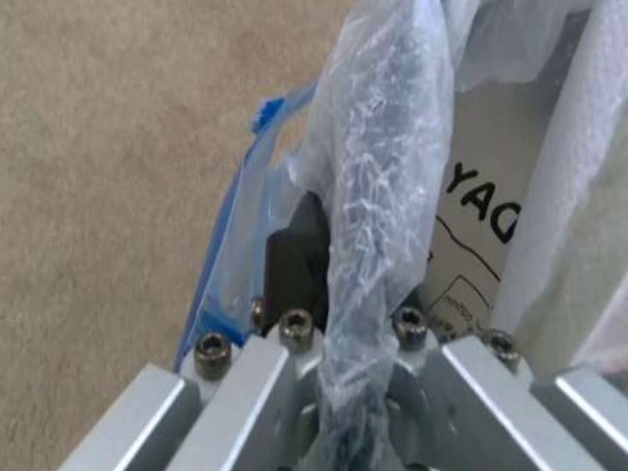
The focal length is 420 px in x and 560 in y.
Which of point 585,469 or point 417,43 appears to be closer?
point 585,469

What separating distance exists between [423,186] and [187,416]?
0.066 m

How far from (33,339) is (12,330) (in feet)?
0.059

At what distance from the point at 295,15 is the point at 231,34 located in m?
0.102

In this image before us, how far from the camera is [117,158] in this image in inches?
16.61

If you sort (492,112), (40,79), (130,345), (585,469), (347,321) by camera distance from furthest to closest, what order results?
(40,79), (130,345), (492,112), (347,321), (585,469)

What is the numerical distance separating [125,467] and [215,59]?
495 mm

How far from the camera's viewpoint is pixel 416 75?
0.337ft

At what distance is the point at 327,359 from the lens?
0.097 m

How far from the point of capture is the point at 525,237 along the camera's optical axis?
0.148 metres

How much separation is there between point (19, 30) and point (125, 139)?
163 millimetres

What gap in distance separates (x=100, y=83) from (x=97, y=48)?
0.042 meters

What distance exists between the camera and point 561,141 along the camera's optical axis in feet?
0.443

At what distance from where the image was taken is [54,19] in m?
0.465

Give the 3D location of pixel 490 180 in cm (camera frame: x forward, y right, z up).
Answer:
(22.7, 9.3, 2.2)

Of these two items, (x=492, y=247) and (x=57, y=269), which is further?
(x=57, y=269)

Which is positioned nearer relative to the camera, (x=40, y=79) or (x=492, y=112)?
(x=492, y=112)

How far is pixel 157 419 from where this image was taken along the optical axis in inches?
2.91

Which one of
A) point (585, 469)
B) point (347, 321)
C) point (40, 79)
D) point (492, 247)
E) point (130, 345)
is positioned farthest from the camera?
point (40, 79)

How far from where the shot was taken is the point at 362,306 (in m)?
0.098

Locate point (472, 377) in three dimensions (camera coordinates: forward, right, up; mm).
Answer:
(82, 30, -20)

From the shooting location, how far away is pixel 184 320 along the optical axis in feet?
1.253

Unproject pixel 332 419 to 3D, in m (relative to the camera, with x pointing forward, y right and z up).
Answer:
(0.095, 0.004, -0.031)
